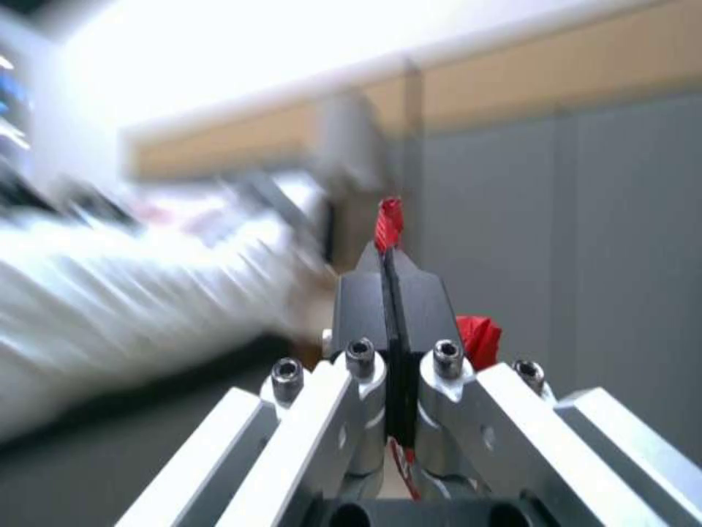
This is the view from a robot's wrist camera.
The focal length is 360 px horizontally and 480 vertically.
The point at <650, 350> sits 561 millimeters from the camera.
In this image, the depth of the point at <657, 382> is roughly 529 millimeters.
A straight line from the point at <650, 350> to the point at <629, 378> would be 64 millimeters long.
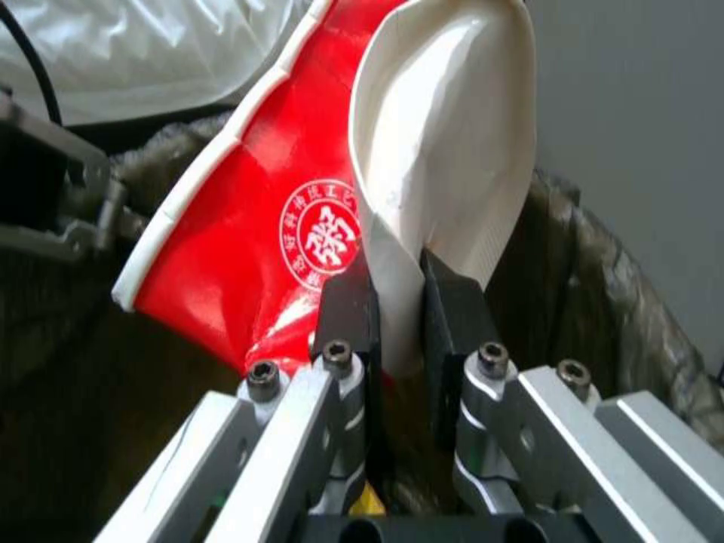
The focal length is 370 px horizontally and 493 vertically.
The point at <615, 85> sits 811 millimeters from the camera.
In this image, the depth of the point at <648, 133> is roughly 791 millimeters.
A straight line from the point at <79, 127> to the point at <180, 112> would be 156 millimeters long.
